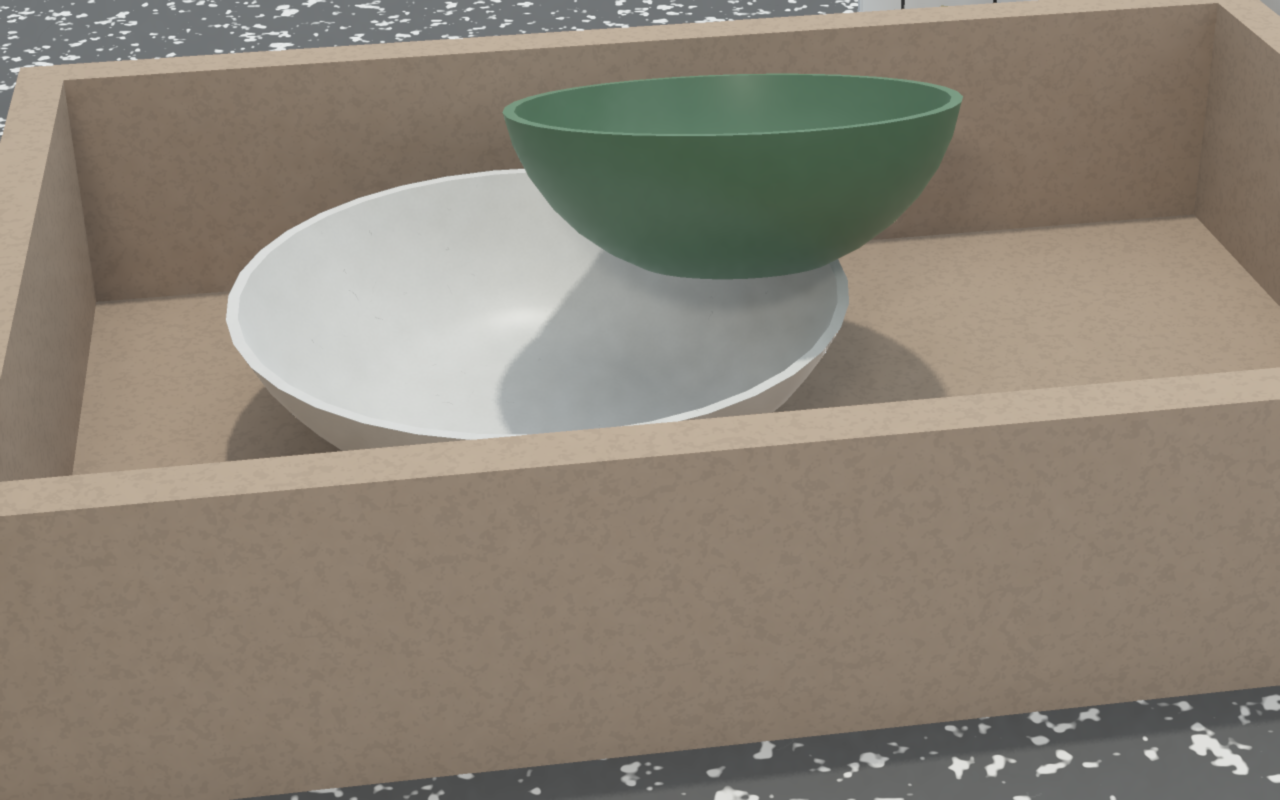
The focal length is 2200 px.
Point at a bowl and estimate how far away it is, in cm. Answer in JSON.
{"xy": [734, 177], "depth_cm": 52.8}
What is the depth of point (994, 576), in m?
0.473
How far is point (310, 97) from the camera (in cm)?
65.6
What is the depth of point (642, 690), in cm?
47.3
